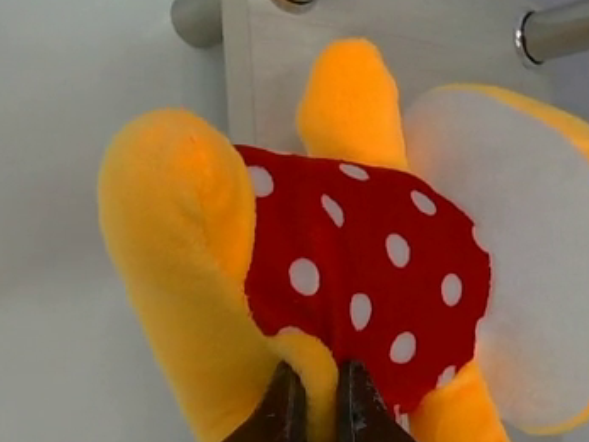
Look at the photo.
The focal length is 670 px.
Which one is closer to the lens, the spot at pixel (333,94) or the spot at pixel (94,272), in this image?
the spot at pixel (333,94)

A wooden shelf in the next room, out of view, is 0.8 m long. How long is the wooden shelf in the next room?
0.8 m

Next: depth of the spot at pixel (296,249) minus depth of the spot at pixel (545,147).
-1.3 inches

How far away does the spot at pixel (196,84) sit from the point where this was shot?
11.6 inches

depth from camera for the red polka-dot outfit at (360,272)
6.2 inches

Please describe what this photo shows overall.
A plush toy with soft yellow limbs lies against a pale surface, and dark gripper tips are at the bottom edge. The toy has a red part with white dots and a large white area edged in yellow. Shiny metal cylinders are visible near the top.

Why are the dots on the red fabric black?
The dots on the red fabric are actually white, not black.

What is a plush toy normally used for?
Playing with or cuddling

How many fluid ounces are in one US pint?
There are 16 US fluid ounces in one US pint.

